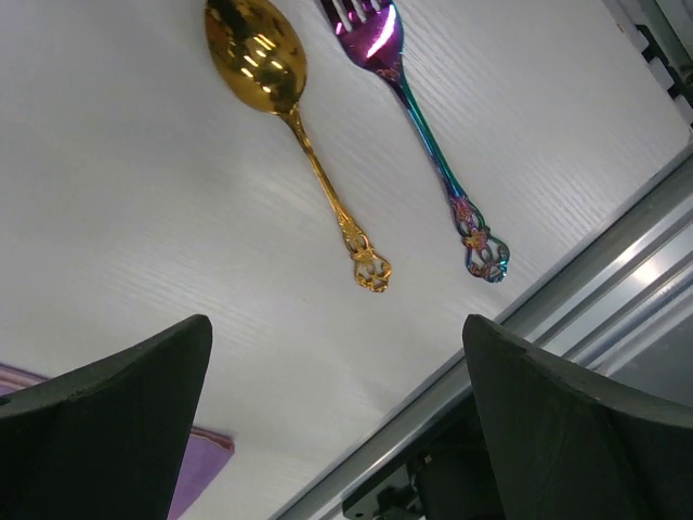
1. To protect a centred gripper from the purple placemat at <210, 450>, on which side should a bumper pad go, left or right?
left
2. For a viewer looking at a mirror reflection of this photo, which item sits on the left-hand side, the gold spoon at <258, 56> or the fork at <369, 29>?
the fork
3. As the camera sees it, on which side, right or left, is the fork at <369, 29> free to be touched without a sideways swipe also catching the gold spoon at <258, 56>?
right
